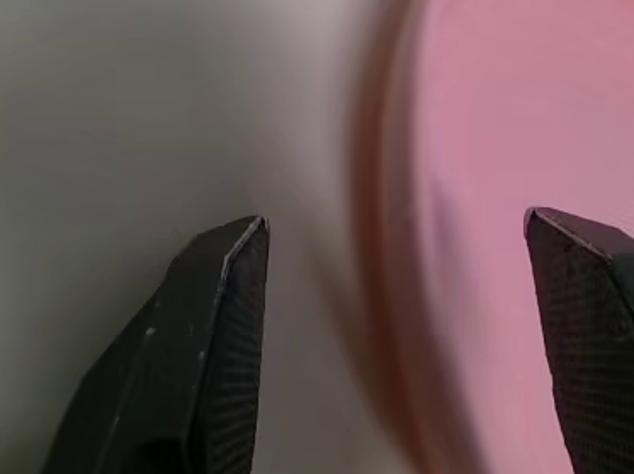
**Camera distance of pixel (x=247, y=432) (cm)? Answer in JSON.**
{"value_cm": 8.3}

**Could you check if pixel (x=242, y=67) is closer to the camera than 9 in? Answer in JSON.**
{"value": true}

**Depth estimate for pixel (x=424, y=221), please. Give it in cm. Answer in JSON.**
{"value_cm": 11.2}

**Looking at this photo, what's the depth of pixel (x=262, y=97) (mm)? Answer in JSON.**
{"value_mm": 117}

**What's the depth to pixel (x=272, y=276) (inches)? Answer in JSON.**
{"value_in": 4.2}

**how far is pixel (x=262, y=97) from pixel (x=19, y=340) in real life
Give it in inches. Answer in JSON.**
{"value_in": 2.3}

